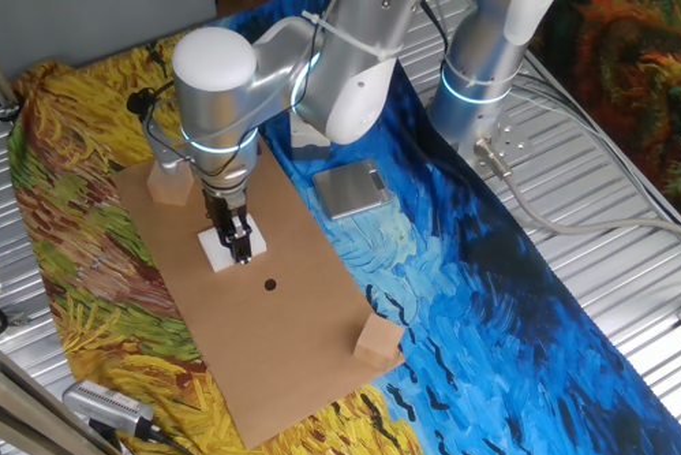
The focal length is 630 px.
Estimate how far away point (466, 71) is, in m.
1.040
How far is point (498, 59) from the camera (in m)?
0.997
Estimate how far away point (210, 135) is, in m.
0.777
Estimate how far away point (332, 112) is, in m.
0.753
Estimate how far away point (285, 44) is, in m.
0.755
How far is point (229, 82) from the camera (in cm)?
70.5
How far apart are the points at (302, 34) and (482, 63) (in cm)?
37.0
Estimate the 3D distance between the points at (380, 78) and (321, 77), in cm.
7.0
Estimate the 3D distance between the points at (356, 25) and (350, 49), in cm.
3.0
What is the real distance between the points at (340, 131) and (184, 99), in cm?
18.9
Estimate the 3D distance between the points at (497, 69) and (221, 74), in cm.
52.1
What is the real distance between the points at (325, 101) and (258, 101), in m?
0.081
